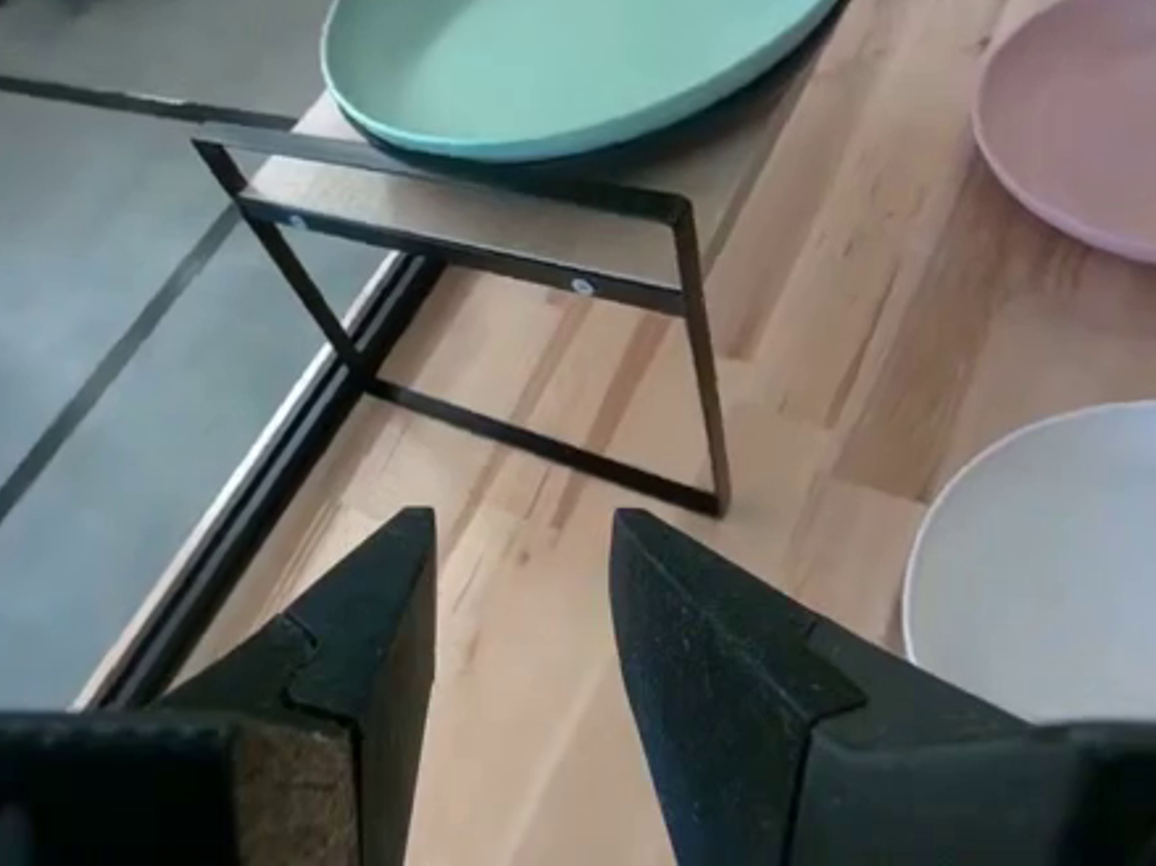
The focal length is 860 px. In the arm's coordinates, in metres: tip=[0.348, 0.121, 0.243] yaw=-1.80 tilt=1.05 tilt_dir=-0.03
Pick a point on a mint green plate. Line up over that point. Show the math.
Mint green plate: at (535, 35)
Going straight down, the gripper lands: below the picture
Gap right in the picture ≈ -0.005 m
Gap up in the picture ≈ 0.260 m
Picture right, in the arm's axes = (cos(yaw), sin(yaw)) = (cos(-1.80), sin(-1.80)) = (-0.227, -0.974)
Picture up, in the arm's axes = (-sin(yaw), cos(yaw)) = (0.974, -0.227)
Move = gap right × picture right + gap up × picture up = -0.005 × (-0.227, -0.974) + 0.260 × (0.974, -0.227) = (0.254, -0.054) m
Goal = tip + move = (0.348, 0.121) + (0.254, -0.054) = (0.602, 0.067) m
Length of the move = √(0.254² + (-0.054)²) = 0.260 m
Lined up before moving (within 0.02 m)? 0.260 ≥ 0.02, so no
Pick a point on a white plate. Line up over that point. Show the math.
White plate: at (1096, 606)
Going straight down, the gripper lands: below the picture
Gap right in the picture ≈ 0.146 m
Gap up in the picture ≈ 0.077 m
Picture right, in the arm's axes = (cos(yaw), sin(yaw)) = (cos(-1.80), sin(-1.80)) = (-0.227, -0.974)
Picture up, in the arm's axes = (-sin(yaw), cos(yaw)) = (0.974, -0.227)
Move = gap right × picture right + gap up × picture up = 0.146 × (-0.227, -0.974) + 0.077 × (0.974, -0.227) = (0.042, -0.160) m
Goal = tip + move = (0.348, 0.121) + (0.042, -0.160) = (0.390, -0.039) m
Length of the move = √(0.042² + (-0.160)²) = 0.165 m
Lined up before moving (within 0.02 m)? 0.165 ≥ 0.02, so no
